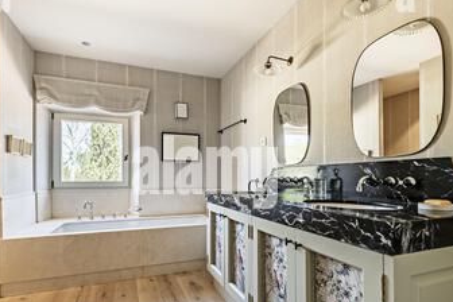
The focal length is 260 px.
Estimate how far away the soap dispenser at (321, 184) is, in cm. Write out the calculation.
Edges: (322, 166), (322, 199)
Actual size ≈ 23.0 cm
Size in pixels = 199 - 166 = 33 px
Distance from the camera = focal length * actual size / size in pixels = 260 * 23.0 / 33 = 181.2 cm
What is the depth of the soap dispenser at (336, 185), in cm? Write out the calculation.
Edges: (336, 167), (336, 200)
Actual size ≈ 21.3 cm
Size in pixels = 200 - 167 = 33 px
Distance from the camera = focal length * actual size / size in pixels = 260 * 21.3 / 33 = 167.8 cm
